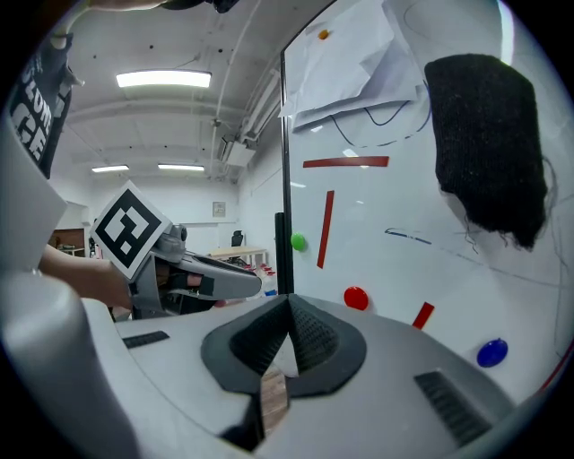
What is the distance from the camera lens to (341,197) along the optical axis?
0.154 metres

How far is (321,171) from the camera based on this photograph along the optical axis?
176 millimetres

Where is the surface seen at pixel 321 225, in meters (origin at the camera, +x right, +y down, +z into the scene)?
(0.045, -0.004, 0.181)

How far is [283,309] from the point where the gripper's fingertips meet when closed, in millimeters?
17

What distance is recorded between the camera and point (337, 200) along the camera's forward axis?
158mm

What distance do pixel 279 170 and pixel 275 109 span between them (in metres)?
0.980

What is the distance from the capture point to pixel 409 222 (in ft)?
0.311

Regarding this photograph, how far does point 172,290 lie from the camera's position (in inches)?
4.13

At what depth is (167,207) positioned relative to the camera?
3.711 m

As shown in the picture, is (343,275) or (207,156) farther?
(207,156)

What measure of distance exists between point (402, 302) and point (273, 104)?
231.5 centimetres

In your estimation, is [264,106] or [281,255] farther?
[264,106]

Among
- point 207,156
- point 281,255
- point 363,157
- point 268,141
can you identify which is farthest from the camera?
point 207,156

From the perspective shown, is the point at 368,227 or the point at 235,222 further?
the point at 235,222

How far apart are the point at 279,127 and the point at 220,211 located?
366.6 cm

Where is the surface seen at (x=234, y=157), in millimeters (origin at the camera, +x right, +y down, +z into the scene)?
(-1288, -1705, 2888)

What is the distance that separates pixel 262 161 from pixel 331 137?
3.145m

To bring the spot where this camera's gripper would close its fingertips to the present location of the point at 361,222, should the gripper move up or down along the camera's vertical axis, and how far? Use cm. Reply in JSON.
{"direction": "up", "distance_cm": 5.9}

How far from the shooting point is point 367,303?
11.9 centimetres

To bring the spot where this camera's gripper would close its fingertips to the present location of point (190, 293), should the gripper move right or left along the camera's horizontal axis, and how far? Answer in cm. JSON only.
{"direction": "left", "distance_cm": 9.3}

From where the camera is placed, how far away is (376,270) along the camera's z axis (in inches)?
4.72

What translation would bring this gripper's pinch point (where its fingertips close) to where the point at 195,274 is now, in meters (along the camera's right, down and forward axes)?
(-0.085, -0.007, 0.008)

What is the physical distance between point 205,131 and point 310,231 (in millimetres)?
3809

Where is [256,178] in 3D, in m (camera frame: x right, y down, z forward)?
(-0.780, -1.233, 3.188)

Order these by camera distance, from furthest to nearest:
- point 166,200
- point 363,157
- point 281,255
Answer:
1. point 166,200
2. point 281,255
3. point 363,157

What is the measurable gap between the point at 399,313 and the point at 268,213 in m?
2.627

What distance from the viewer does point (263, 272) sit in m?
2.074
